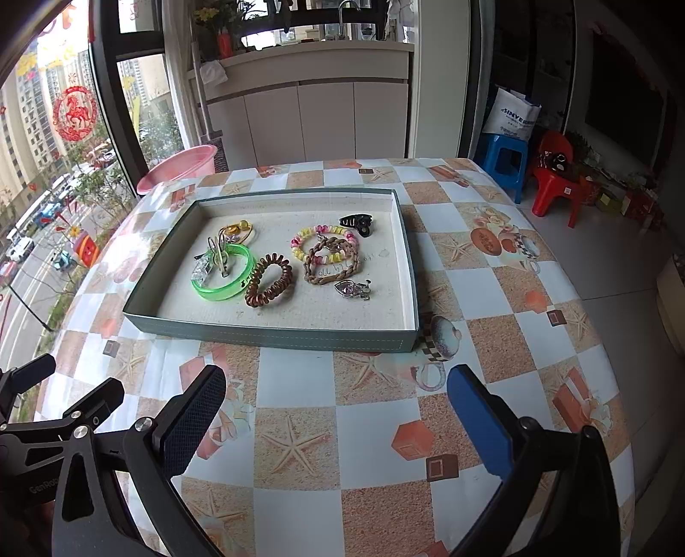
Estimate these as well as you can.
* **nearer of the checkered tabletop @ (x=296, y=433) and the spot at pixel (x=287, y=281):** checkered tabletop @ (x=296, y=433)
